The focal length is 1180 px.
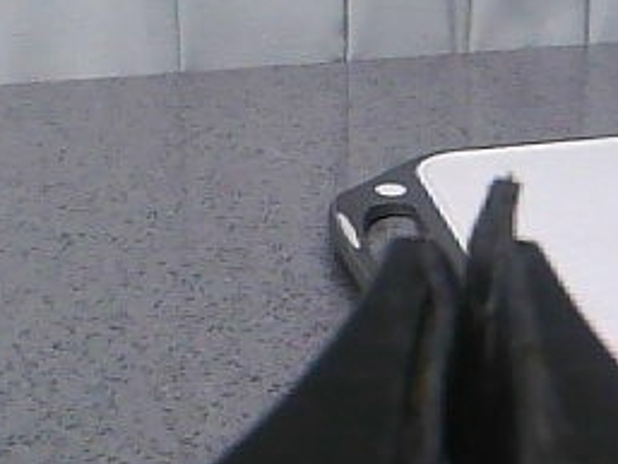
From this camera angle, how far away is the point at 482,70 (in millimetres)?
822

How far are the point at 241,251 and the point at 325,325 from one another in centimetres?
8.5

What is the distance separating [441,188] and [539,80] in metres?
0.216

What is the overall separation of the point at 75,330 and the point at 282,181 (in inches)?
6.65

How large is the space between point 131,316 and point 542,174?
0.234 meters

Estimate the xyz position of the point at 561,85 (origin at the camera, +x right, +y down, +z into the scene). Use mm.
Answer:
(170, -97, 784)

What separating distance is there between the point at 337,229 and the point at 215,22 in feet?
1.073

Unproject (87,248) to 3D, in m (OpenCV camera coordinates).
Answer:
(-0.103, 0.006, 0.589)

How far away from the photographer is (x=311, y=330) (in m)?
0.508

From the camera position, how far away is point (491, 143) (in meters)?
0.692

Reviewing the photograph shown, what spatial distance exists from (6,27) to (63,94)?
0.193ft

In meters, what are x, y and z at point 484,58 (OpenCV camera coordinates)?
(0.126, -0.124, 0.846)

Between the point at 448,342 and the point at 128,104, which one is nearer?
the point at 448,342

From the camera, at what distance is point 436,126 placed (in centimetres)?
72.0

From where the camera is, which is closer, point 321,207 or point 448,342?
point 448,342

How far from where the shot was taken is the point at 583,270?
1.733ft

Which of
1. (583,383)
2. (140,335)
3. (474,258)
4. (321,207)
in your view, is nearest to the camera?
(583,383)

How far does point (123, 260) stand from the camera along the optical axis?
1.882ft

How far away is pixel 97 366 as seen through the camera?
49.3 cm

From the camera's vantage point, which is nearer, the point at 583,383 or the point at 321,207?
the point at 583,383

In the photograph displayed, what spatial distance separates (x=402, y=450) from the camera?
0.082 meters

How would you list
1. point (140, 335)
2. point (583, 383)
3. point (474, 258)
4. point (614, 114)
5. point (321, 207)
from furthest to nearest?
point (614, 114) > point (321, 207) > point (140, 335) > point (474, 258) > point (583, 383)

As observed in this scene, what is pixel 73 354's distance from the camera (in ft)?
1.643
